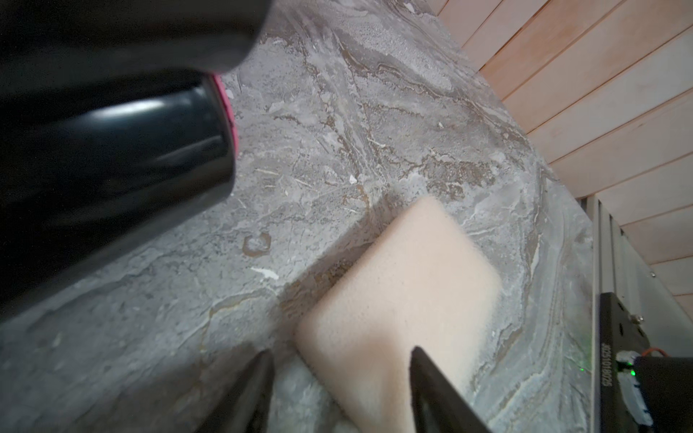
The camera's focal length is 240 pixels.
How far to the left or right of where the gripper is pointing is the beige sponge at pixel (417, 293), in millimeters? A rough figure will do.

36 right

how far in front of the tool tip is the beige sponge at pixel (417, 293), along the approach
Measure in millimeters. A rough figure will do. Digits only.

26

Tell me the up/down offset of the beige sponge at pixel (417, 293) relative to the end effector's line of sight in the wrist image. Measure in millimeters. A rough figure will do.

7 up

